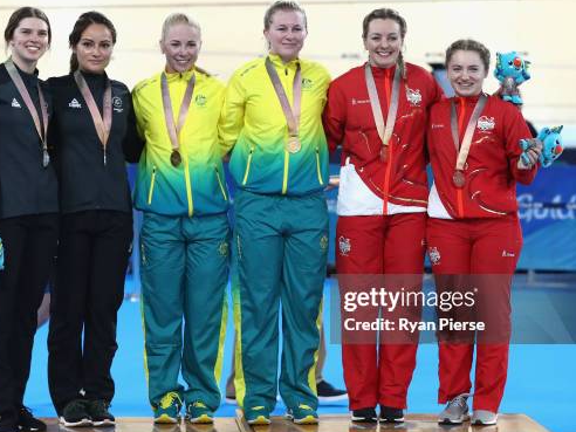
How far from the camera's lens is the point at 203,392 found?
31.9ft

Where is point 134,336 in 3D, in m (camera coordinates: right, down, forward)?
(-1.17, 0.91, 17.38)

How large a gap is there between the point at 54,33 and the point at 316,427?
19.7m

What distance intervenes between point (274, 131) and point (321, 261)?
1.92ft

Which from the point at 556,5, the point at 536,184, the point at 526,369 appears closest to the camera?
the point at 526,369

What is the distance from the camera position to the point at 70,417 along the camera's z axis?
9348 mm

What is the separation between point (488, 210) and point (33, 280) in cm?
188

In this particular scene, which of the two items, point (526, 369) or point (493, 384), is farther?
point (526, 369)

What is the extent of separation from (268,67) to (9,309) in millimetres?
1561

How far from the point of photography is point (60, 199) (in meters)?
9.30

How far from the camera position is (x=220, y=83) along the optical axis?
9.82m

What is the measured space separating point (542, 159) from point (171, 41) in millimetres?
1609

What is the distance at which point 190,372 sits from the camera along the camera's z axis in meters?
9.81

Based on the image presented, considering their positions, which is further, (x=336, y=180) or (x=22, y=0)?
(x=22, y=0)

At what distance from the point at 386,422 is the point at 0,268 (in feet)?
6.02

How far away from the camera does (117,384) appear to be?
13698mm

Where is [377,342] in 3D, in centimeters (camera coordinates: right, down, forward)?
(39, 55, 992)

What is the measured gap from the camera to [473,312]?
9577mm

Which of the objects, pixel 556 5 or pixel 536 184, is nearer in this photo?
pixel 536 184

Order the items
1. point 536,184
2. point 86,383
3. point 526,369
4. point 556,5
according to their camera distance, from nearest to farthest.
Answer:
point 86,383
point 526,369
point 536,184
point 556,5

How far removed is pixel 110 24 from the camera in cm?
953

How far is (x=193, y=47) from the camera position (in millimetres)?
9586

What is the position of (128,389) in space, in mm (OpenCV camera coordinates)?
(-931, 1009, 13370)
